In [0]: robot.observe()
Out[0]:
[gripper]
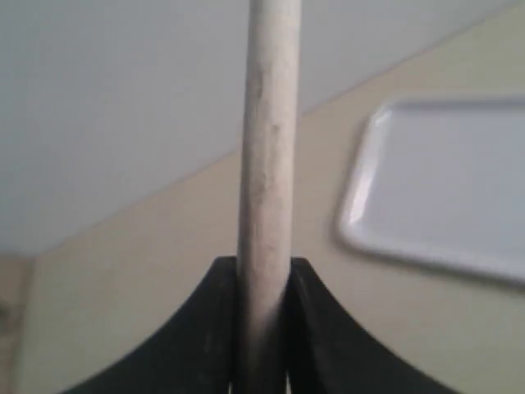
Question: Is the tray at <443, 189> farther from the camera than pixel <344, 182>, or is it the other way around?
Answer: pixel <344, 182>

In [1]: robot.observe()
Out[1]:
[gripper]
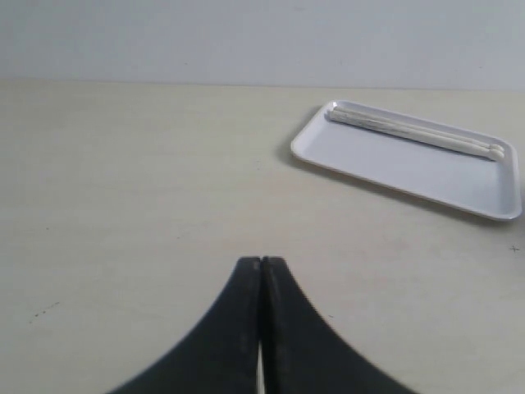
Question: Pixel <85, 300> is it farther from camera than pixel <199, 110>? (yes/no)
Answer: no

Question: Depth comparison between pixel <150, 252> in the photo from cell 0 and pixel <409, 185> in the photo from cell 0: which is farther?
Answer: pixel <150, 252> in the photo from cell 0

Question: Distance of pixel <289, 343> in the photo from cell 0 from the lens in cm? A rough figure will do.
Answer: about 10 centimeters

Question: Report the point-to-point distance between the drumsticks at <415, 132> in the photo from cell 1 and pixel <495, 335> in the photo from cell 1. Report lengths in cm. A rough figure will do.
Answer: about 31 centimeters

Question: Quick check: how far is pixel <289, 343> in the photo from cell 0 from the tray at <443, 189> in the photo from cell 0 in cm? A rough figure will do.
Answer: about 30 centimeters

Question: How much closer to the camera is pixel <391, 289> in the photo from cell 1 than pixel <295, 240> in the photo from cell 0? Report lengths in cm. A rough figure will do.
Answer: 6 centimeters

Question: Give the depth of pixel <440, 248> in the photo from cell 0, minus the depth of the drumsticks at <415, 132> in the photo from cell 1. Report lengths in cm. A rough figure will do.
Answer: -23 centimeters

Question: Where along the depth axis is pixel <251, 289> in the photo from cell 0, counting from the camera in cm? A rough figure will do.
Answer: about 9 centimeters

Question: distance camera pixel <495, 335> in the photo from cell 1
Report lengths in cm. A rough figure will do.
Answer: about 31 centimeters

